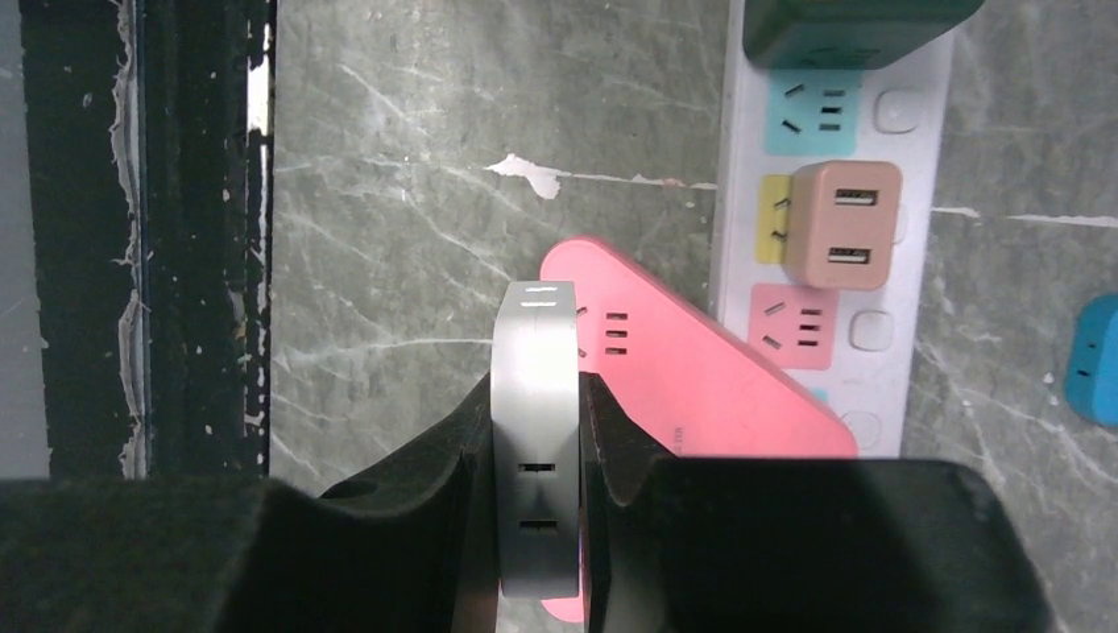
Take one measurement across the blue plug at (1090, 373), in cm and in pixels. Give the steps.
Actual span ~ 4.9 cm
Endpoints: (1090, 302), (1090, 418)
Apparent span = 418 - 302 = 116 px
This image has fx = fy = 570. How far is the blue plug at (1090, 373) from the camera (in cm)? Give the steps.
Depth = focal length * actual span / apparent span = 570 * 4.9 / 116 = 24.1 cm
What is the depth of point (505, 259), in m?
0.26
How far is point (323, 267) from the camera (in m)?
0.27
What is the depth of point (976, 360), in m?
0.25
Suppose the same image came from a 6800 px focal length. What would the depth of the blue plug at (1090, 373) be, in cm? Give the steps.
Depth = focal length * actual span / apparent span = 6800 * 4.9 / 116 = 287.2 cm
